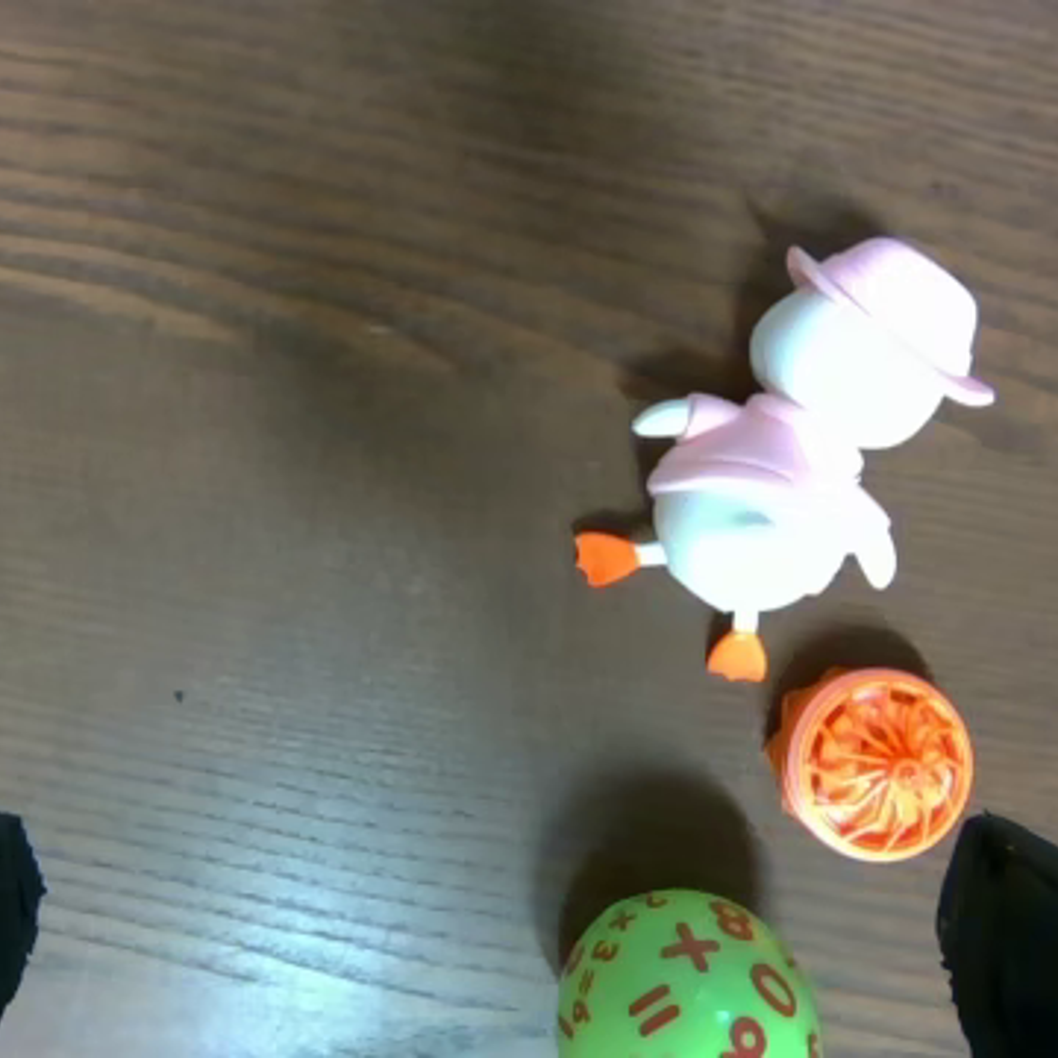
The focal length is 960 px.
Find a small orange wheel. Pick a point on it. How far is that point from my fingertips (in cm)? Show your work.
Where the fingertips would meet: pixel (461, 868), depth ≈ 9.5 cm
Small orange wheel: pixel (871, 750), depth ≈ 25.7 cm
Ahead = object depth − fingertip depth = 25.7 − 9.5 = 16.2 cm
Right of the fingertips ≈ 10.9 cm
Down from the fingertips ≈ 2.6 cm
Straight-line distance = √(ahead² + right² + down²) = √(16.2² + 10.9² + 2.6²) = 19.7 cm
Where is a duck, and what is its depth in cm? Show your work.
Position in the image: (768, 512)
Edges: (696, 594), (933, 262)
Span in the image = √((933 − 696)² + (594 − 262)²) = 408 px
Real span ≈ 10.3 cm
Distance = focal length × real span / span in the image = 960 × 10.3 / 408 = 24.2 cm
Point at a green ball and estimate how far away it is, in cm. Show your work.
Position in the image: (683, 980)
Edges: (562, 974), (800, 974)
Span in the image = 800 − 562 = 238 px
Real span ≈ 5.8 cm
Distance = focal length × real span / span in the image = 960 × 5.8 / 238 = 23.4 cm
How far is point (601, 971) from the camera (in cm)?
23.2
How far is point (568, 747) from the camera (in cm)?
27.7
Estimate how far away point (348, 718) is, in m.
0.274
